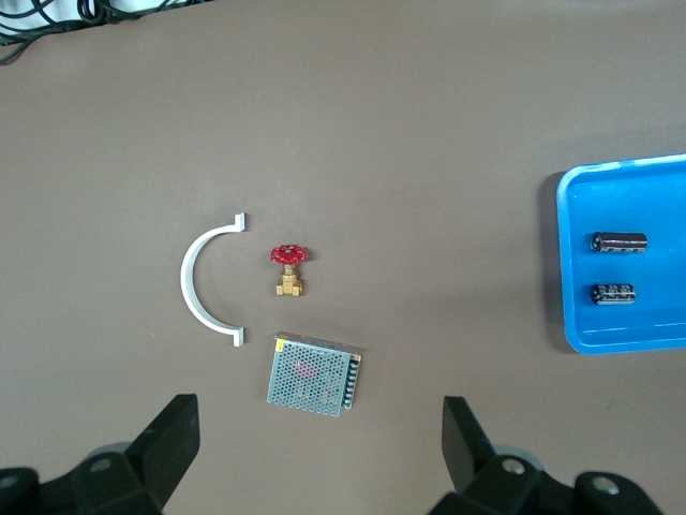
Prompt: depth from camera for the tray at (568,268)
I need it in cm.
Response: That's 57.1cm.

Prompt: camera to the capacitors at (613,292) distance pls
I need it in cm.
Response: Somewhere near 57.5cm.

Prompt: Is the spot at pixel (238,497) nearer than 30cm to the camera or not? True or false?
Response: false

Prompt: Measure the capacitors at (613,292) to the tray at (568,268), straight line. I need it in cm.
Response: My estimate is 7.3cm.

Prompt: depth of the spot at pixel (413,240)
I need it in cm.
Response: Depth: 61.4cm.

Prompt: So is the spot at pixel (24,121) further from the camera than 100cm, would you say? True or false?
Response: false

